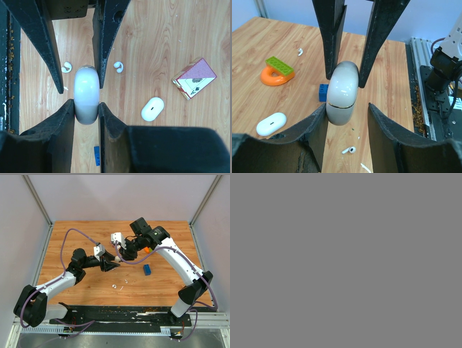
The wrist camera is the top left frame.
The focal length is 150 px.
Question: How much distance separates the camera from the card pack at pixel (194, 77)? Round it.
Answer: 15 inches

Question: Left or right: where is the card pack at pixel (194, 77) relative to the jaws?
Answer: right

